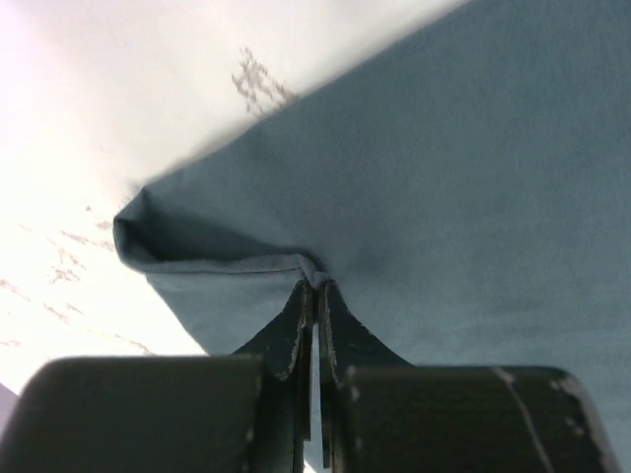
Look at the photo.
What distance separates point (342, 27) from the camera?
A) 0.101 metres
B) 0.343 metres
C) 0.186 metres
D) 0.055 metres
A) 0.101 metres
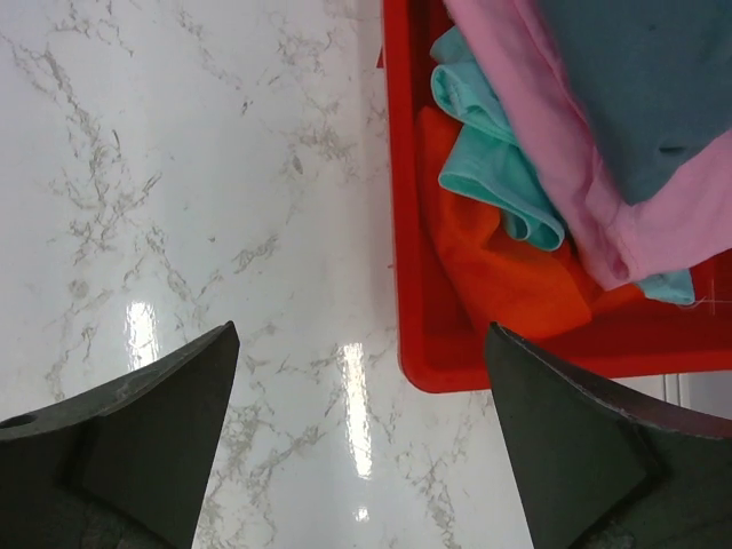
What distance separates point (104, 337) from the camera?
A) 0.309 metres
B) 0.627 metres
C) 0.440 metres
A) 0.309 metres
